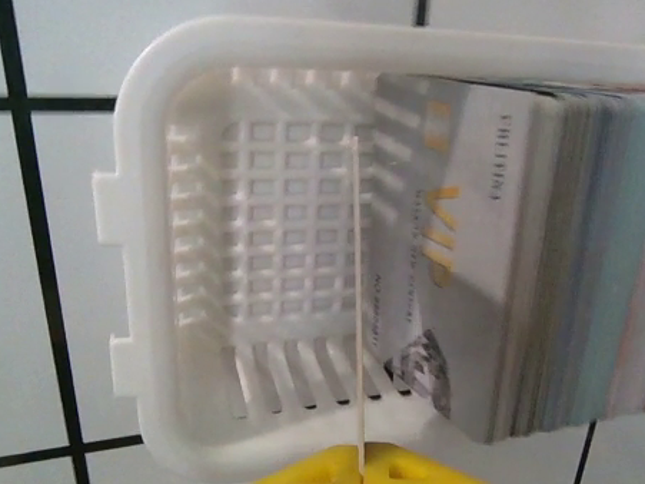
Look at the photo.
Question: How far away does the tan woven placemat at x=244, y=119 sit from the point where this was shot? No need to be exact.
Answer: not in frame

Question: Range to pixel x=425, y=317? No need to be exact.
Answer: 0.14 m

Question: Where along the depth axis is pixel x=632, y=297, counting from the camera? No need to be exact.
Answer: 0.13 m

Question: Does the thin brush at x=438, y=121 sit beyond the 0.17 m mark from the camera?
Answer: no thin brush in view

